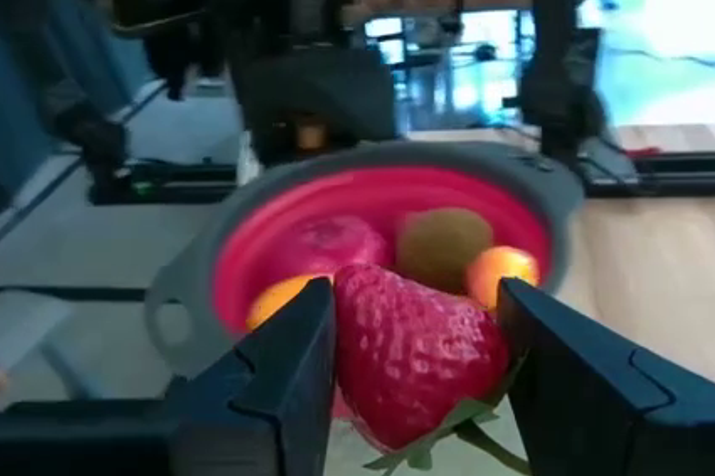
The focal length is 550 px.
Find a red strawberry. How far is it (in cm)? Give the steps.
Location: (419, 342)
Endpoints: (420, 287), (423, 435)
Span in pixels = √((423 - 420)² + (435 - 287)²) = 148 px
Physical span ≈ 2.4 cm
Distance = focal length × physical span / span in pixels = 550 × 2.4 / 148 = 8.9 cm
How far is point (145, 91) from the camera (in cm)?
338.8
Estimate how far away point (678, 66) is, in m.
2.961
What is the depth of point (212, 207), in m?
0.753
